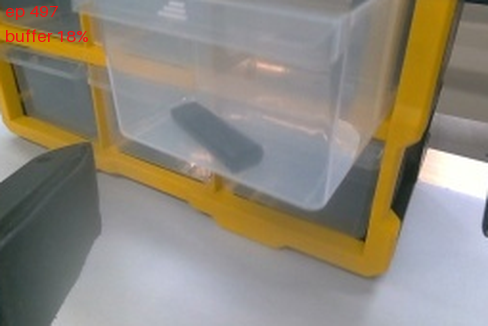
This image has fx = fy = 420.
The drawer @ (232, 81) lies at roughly 17.5 centimeters from the camera.
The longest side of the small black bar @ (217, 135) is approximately 4.6 centimeters.
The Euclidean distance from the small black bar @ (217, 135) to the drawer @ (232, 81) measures 2.7 centimeters.
